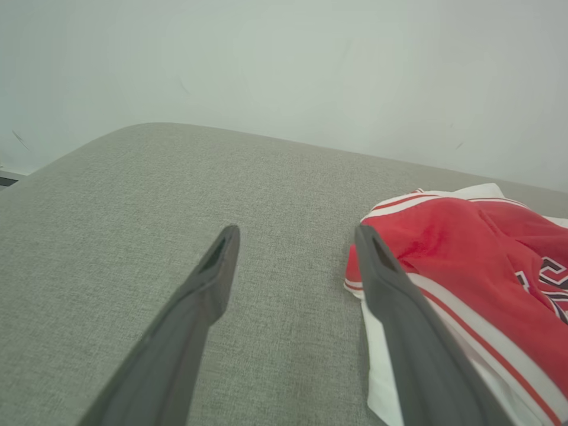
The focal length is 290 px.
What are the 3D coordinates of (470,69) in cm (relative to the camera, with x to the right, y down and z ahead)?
(34.6, -26.7, 51.1)

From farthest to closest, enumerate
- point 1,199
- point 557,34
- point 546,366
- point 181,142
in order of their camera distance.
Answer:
point 557,34, point 181,142, point 1,199, point 546,366

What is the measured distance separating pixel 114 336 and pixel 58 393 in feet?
0.122

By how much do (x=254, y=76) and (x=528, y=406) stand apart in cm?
60.8

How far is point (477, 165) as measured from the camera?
23.26 inches

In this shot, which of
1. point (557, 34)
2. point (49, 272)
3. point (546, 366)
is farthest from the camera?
point (557, 34)

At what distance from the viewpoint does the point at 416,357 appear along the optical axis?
0.062 meters

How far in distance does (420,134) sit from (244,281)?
53.1 centimetres

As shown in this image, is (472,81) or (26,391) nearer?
(26,391)

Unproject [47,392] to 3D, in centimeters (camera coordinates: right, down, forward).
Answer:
(-12.7, 9.6, 14.5)

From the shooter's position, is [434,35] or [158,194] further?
[434,35]

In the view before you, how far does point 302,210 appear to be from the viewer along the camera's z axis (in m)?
0.279

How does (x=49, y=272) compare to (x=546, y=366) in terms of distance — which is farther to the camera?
(x=49, y=272)

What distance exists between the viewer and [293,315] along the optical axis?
0.188 metres

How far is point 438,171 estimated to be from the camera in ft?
1.368

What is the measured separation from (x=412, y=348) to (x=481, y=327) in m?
0.125

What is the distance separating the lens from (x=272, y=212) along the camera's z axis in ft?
0.891

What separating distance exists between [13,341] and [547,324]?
30.9 cm

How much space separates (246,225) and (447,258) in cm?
16.0

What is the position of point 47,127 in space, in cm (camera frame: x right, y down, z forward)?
(-57.0, -20.7, 69.0)

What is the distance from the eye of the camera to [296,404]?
150mm

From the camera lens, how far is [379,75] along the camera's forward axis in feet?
1.775

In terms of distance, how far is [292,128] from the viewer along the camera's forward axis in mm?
612
